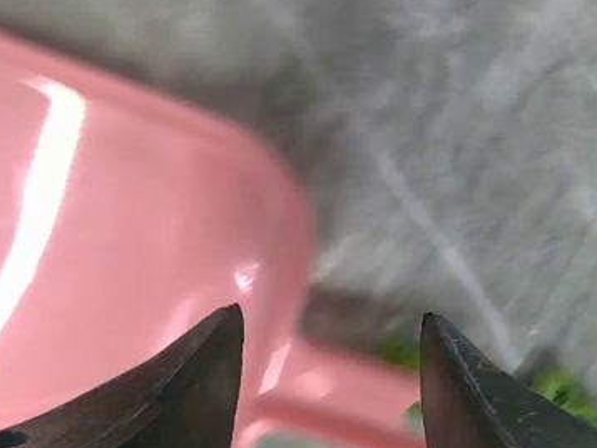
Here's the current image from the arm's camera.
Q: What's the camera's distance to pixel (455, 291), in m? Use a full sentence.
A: The z-distance from the camera to pixel (455, 291) is 0.231 m.
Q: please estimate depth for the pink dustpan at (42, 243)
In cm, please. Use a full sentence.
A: The pink dustpan at (42, 243) appears at a camera distance of 21.2 cm.
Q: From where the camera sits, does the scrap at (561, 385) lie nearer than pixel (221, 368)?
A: Nope
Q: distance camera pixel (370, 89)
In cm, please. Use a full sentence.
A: In camera coordinates, pixel (370, 89) has a depth of 21.1 cm.
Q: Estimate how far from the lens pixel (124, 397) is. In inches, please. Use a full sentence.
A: From where the picture was taken, pixel (124, 397) is about 3.7 in away.
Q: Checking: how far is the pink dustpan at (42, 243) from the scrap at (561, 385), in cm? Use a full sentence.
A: The vector from the pink dustpan at (42, 243) to the scrap at (561, 385) has a length of 18.8 cm.
